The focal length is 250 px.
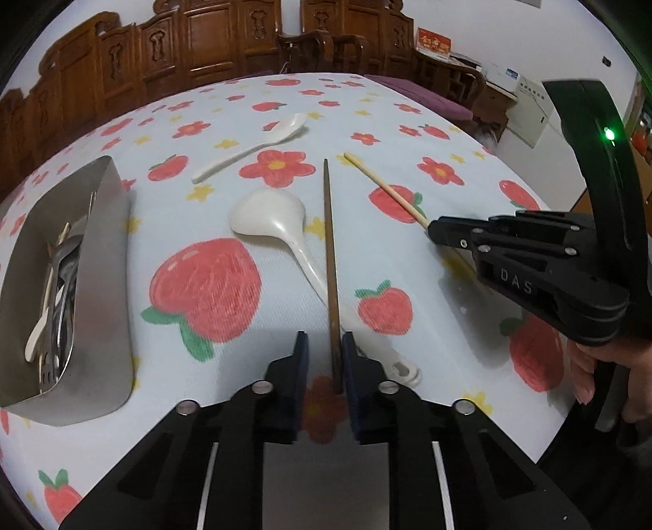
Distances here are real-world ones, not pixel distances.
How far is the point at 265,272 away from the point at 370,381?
0.10 meters

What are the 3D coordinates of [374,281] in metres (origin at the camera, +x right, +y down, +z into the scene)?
(0.031, 0.003, 0.157)

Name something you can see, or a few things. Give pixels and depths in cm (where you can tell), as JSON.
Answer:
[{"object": "dark chopstick", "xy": [329, 245], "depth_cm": 16.8}, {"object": "white ladle", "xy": [285, 228], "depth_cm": 15.6}, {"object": "rice paddle", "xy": [270, 209], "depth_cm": 16.0}, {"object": "metal holder", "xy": [102, 261]}]

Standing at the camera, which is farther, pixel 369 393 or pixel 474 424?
pixel 369 393

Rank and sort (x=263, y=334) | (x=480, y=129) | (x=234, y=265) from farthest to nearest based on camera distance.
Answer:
(x=480, y=129)
(x=234, y=265)
(x=263, y=334)

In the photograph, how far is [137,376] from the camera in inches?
4.17

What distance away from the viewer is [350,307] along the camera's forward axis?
14.5 cm

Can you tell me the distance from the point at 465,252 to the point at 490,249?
8.1cm

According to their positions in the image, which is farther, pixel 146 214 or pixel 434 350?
pixel 146 214

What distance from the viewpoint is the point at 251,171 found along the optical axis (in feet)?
0.70

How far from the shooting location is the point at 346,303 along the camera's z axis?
0.15 m

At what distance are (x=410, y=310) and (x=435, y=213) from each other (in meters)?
0.10

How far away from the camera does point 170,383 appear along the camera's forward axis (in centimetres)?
10.8

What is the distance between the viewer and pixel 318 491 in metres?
0.09

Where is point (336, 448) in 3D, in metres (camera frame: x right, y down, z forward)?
(0.005, 0.083, 0.101)

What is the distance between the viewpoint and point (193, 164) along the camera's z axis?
8.58 inches

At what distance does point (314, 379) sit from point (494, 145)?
186.1 cm

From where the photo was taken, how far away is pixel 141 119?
31.9 cm
